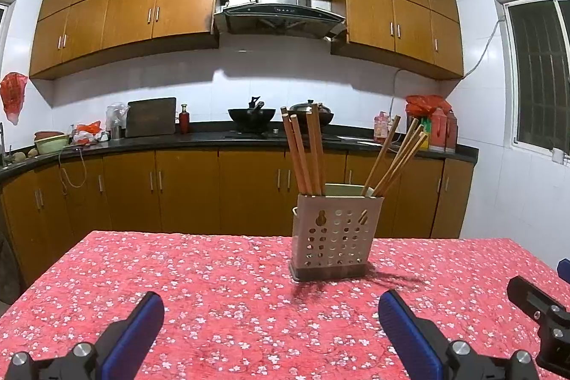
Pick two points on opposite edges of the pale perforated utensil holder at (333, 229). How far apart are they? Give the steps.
Real size ≈ 15.2 cm
Edges: (334, 279), (339, 184)
Size in the image = √((339 − 334)² + (279 − 184)²) = 95 px
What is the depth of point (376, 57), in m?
1.595
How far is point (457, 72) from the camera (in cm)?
145.5
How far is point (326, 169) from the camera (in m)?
1.473
